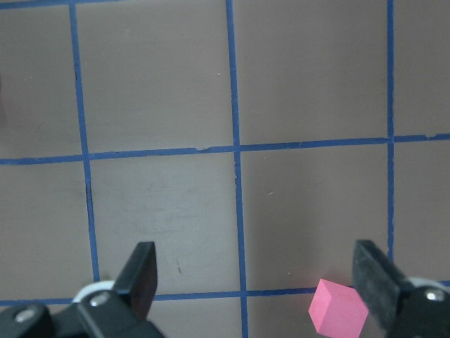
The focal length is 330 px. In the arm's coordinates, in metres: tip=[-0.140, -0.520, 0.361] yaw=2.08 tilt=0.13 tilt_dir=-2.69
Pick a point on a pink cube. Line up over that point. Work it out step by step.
Pink cube: pixel (338, 311)
Spot straight below the gripper: (241, 175)
Gap right in the image ≈ 0.132 m
Gap up in the image ≈ -0.187 m
Image right, in the arm's axes = (cos(yaw), sin(yaw)) = (cos(2.08), sin(2.08)) = (-0.487, 0.873)
Image up, in the arm's axes = (-sin(yaw), cos(yaw)) = (-0.873, -0.487)
Move = gap right · image right + gap up · image up = 0.132 · (-0.487, 0.873) + (-0.187) · (-0.873, -0.487) = (0.099, 0.206) m
New position = tip + move = (-0.140, -0.520) + (0.099, 0.206) = (-0.041, -0.314) m
Distance to move = √(0.099² + 0.206²) = 0.229 m
Already lined up (within 0.02 m)? 0.229 ≥ 0.02, so no
